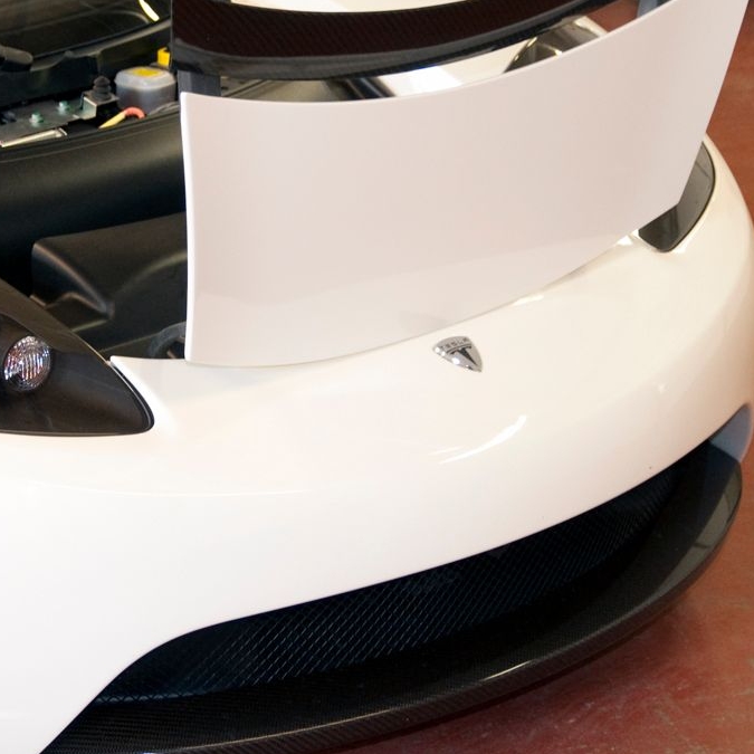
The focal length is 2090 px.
Prompt: distance camera the black mesh grille at pixel (391, 608)
Response: roughly 2.55 metres

